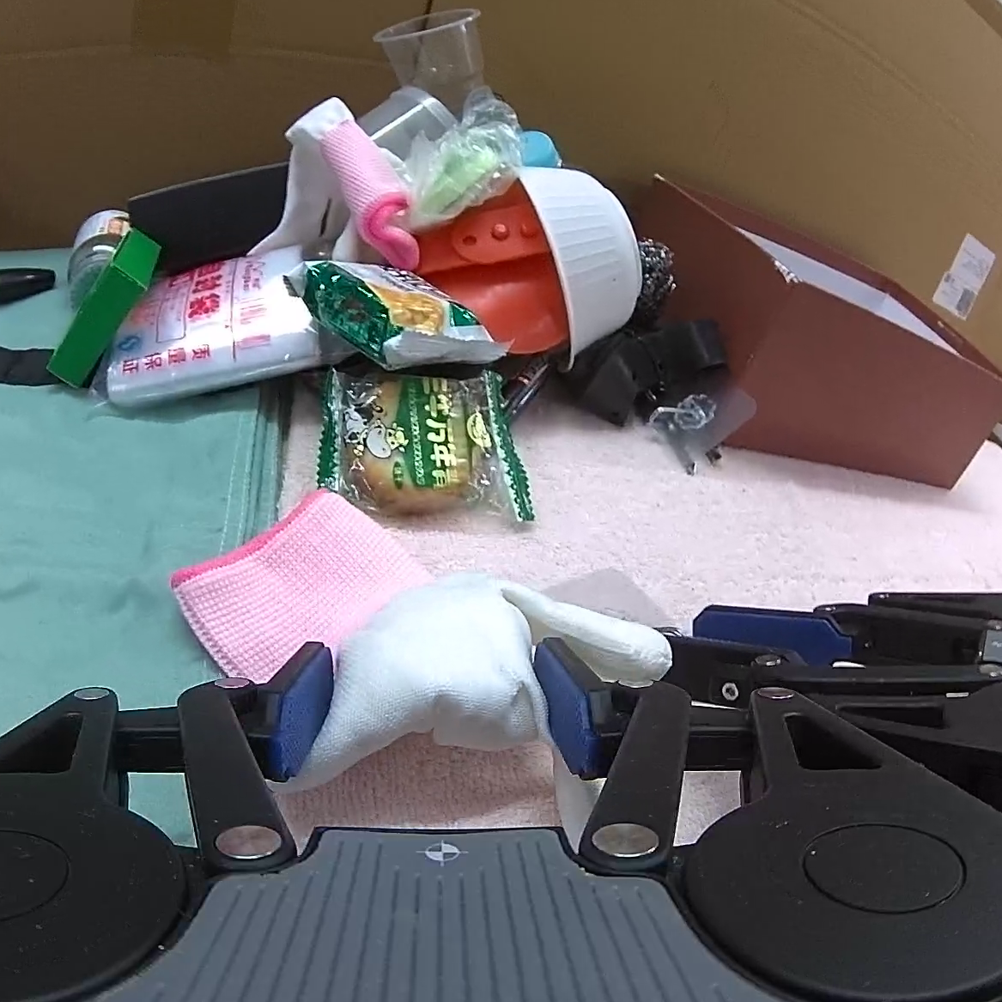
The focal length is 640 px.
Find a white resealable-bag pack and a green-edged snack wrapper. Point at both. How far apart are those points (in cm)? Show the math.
White resealable-bag pack: pixel (205, 331), depth ≈ 26.8 cm
Green-edged snack wrapper: pixel (424, 443), depth ≈ 23.9 cm
Gap across the image ≈ 11.3 cm
Depth gap = 26.8 - 23.9 = 2.9 cm
Distance = √(gap across the image² + depth gap²) = √(11.3² + 2.9²) = 11.7 cm
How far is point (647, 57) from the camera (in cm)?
36.5
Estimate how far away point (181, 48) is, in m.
0.329
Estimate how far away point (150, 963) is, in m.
0.041
